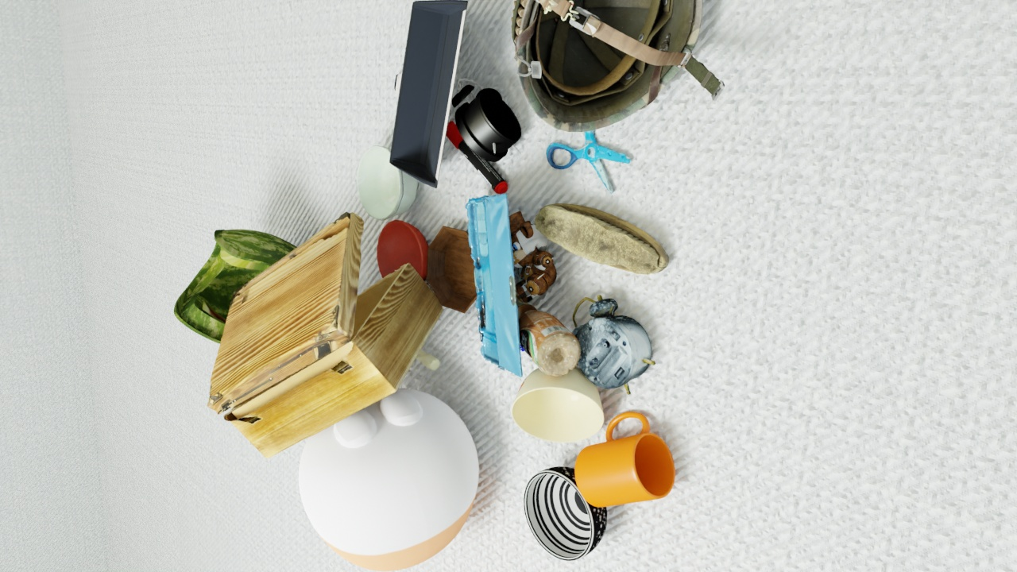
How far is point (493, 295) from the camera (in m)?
0.947
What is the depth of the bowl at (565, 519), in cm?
97.1
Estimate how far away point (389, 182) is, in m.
1.131
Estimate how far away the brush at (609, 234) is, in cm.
89.9
